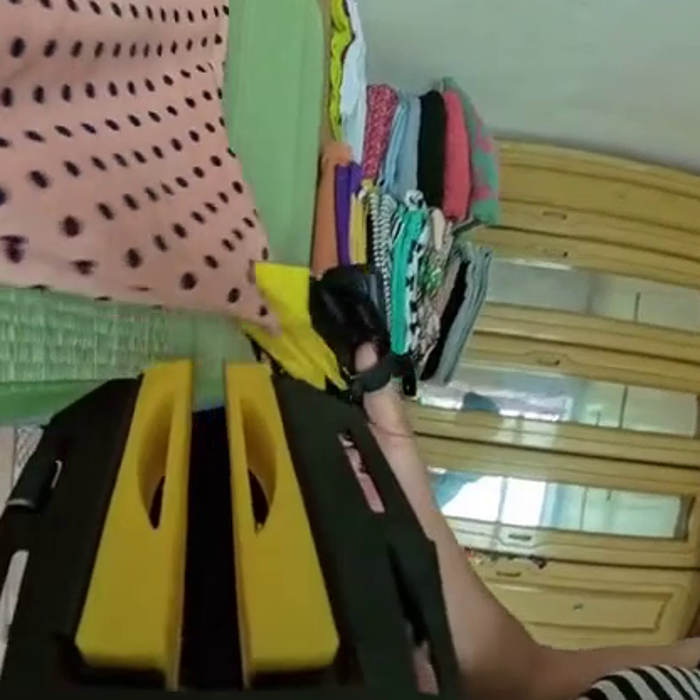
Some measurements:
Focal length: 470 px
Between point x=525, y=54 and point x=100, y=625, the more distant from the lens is point x=525, y=54.
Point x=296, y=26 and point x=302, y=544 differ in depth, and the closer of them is point x=302, y=544.
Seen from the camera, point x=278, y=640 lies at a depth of 0.061 m.
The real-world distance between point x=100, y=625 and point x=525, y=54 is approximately 1.545 m.
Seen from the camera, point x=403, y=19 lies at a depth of 1.099 m.
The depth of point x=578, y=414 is 1.616 m.
